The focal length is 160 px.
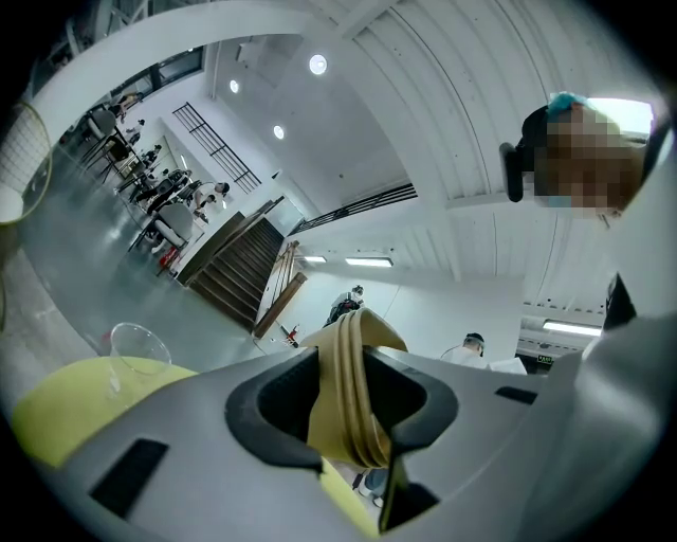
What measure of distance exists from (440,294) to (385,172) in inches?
169.94

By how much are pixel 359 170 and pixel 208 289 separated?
18.250 feet

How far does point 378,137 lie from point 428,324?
16.478ft

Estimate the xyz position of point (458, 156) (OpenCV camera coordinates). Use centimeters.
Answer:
(113.7, -108.5, 110.3)

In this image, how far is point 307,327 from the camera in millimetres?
3692

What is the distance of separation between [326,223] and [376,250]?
139.1 centimetres

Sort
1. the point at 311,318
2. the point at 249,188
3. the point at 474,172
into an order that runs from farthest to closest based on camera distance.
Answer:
1. the point at 249,188
2. the point at 311,318
3. the point at 474,172

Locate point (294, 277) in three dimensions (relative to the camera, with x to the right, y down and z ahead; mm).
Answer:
(-733, 117, 2652)

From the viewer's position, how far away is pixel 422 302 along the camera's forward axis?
235.1cm

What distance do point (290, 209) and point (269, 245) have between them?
3.394 meters

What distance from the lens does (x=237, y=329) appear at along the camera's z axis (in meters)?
2.010

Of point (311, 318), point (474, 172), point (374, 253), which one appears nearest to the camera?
point (474, 172)

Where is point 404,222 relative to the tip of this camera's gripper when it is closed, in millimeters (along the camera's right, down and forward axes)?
(889, -703, 1907)

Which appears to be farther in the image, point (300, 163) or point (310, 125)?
point (300, 163)

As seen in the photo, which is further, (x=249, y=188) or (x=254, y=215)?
(x=249, y=188)

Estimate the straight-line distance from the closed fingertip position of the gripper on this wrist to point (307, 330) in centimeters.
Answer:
382.7

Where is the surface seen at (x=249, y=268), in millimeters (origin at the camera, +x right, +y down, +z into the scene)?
(-1913, -57, 3195)

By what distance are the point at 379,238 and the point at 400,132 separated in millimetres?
1838

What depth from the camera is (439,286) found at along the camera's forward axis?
2.315 m

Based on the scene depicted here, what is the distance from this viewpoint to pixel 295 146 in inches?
207.06

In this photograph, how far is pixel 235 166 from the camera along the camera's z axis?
15.778 feet

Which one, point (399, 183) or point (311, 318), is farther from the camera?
point (399, 183)

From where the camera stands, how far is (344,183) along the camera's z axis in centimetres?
582.2

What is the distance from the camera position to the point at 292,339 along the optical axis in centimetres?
350.8

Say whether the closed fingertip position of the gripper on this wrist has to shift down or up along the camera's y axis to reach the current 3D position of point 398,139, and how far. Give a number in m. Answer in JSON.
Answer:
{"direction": "up", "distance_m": 1.247}

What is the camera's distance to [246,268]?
3.131 m

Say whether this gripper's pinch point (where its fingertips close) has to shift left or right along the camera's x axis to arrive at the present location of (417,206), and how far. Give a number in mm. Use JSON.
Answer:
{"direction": "right", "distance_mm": 955}
